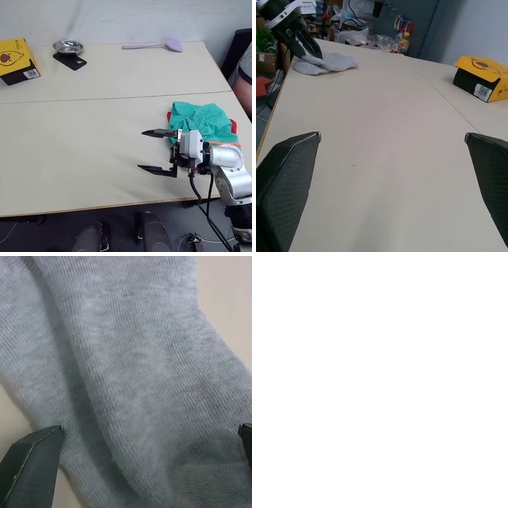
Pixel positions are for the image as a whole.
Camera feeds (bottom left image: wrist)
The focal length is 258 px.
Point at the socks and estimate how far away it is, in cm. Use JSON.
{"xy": [130, 386], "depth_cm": 9.7}
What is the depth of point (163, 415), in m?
0.102
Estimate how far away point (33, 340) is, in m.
0.098
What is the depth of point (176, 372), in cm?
10.7
